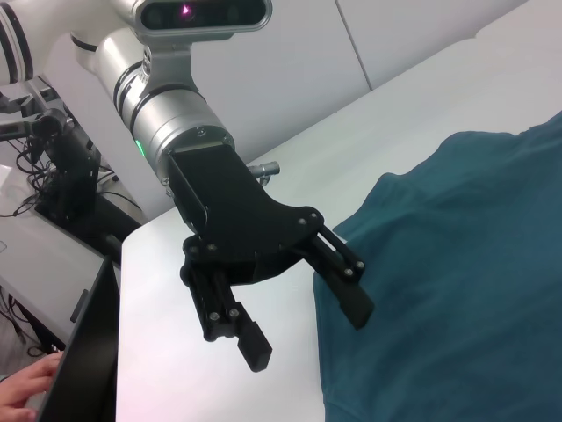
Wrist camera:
<question>Which sits further from the lens, the table at x=176, y=369 or the spot at pixel x=517, y=345?</question>
<answer>table at x=176, y=369</answer>
<question>Taking 30 centimetres as the threshold, is the spot at pixel x=385, y=34 beyond it from the camera? Yes or no?</question>
<answer>Yes</answer>
<question>closer to camera: the spot at pixel x=497, y=242 or the spot at pixel x=167, y=170?</question>
<answer>spot at pixel x=167, y=170</answer>
<question>Estimate how far from the lens the spot at pixel x=429, y=375 is. [centimeters] Just the number.</question>
<answer>34</answer>
<question>Tell me how far into the scene the spot at pixel x=285, y=403 sits, measured from the camera. [centimeters] Just the number.</question>
<answer>38</answer>
<question>Looking at this photo, what's the depth of the spot at pixel x=160, y=198 in centimeters? Just the number.</question>
<answer>79</answer>
<question>Now find how far the spot at pixel x=167, y=170 is from the table at x=176, y=369. [centimeters] Just the number.</question>
<answer>22</answer>
